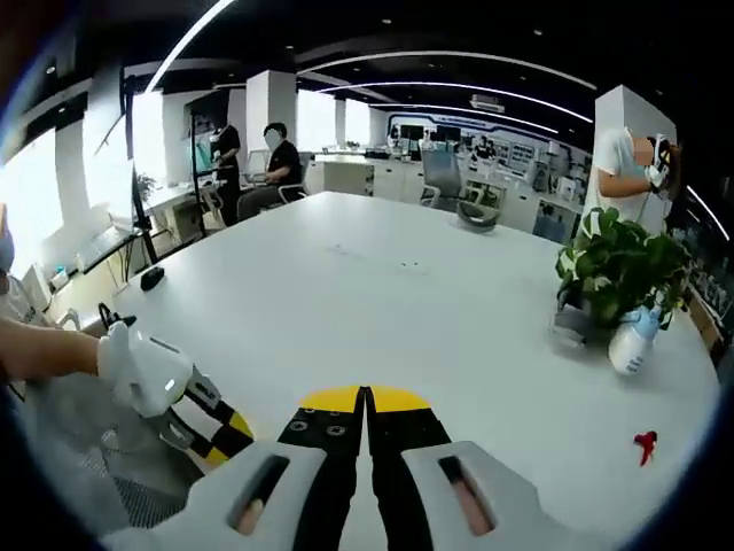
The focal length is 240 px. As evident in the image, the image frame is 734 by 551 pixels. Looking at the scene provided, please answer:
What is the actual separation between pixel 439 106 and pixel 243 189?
16.924 ft

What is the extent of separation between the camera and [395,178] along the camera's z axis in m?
2.636

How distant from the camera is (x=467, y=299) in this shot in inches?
19.15

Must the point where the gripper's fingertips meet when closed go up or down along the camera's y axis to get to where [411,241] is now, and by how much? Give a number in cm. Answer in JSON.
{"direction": "up", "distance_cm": 16.0}

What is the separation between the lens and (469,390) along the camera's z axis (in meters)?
0.297

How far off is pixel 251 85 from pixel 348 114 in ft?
8.627

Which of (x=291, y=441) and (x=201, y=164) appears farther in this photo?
(x=201, y=164)

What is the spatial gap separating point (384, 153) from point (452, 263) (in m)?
3.308

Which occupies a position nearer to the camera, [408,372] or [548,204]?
[408,372]

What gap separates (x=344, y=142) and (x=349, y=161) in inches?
113.89

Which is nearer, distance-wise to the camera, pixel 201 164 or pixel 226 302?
pixel 226 302

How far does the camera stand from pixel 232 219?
2.340 m

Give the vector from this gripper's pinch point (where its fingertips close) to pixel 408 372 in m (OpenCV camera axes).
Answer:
(0.054, 0.088, 0.206)

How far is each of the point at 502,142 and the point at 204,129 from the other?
5482 mm

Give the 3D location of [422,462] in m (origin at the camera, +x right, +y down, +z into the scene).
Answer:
(0.015, 0.048, 0.047)

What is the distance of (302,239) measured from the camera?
74.0 cm

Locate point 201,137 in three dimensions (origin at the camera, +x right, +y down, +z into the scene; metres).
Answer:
(-1.394, -1.180, 1.456)

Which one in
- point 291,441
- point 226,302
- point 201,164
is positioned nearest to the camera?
point 291,441

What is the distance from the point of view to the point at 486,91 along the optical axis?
3.548m

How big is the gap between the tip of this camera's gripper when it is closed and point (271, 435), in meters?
0.221

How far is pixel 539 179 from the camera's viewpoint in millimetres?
2288

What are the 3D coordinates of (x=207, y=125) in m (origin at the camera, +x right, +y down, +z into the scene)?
(-1.330, -1.263, 1.418)

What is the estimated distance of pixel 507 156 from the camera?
4193mm

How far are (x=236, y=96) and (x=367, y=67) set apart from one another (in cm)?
273.3

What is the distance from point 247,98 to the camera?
10.415ft

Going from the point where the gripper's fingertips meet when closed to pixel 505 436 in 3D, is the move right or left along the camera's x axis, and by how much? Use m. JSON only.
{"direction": "right", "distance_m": 0.173}

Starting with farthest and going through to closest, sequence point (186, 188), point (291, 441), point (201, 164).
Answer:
point (186, 188) → point (201, 164) → point (291, 441)
